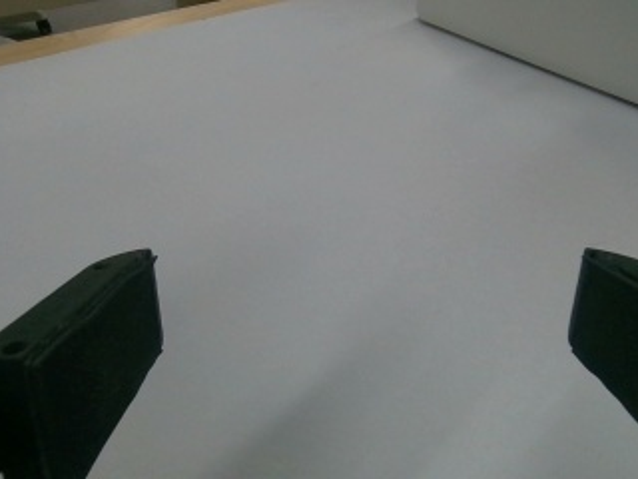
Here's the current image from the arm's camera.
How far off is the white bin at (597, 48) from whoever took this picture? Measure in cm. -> approximately 32.7 cm
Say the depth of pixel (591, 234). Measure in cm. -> approximately 22.5 cm
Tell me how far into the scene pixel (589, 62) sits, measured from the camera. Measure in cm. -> approximately 33.6 cm
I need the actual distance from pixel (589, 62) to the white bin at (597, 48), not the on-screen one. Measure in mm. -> approximately 11 mm
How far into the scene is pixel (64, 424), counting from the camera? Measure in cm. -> approximately 6.3 cm
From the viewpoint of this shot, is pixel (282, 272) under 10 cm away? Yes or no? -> no
